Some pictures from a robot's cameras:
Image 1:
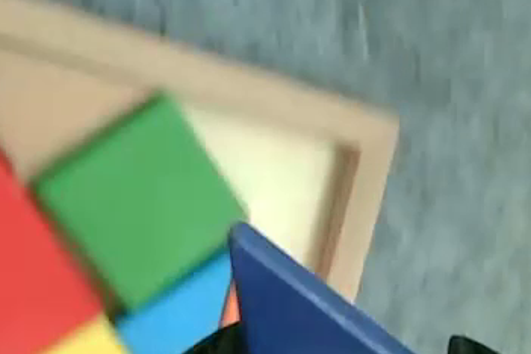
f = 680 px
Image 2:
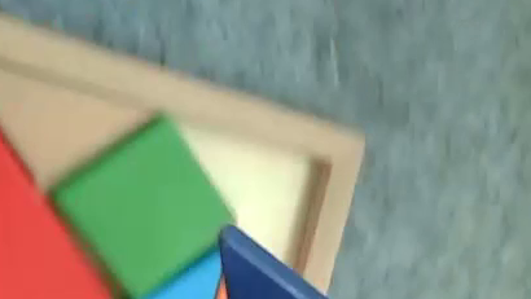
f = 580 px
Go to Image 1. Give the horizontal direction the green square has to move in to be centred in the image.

right

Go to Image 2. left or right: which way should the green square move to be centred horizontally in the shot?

right

